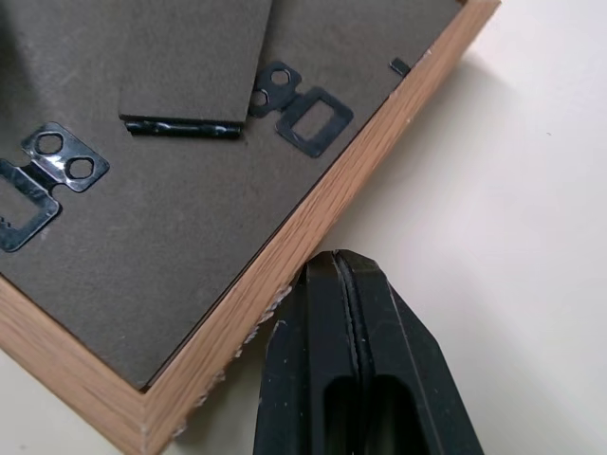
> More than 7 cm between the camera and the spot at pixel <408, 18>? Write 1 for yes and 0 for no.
1
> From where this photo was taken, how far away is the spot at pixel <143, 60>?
10.3 cm
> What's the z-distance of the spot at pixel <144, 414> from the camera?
7.0 cm
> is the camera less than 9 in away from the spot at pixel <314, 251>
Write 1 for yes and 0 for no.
1
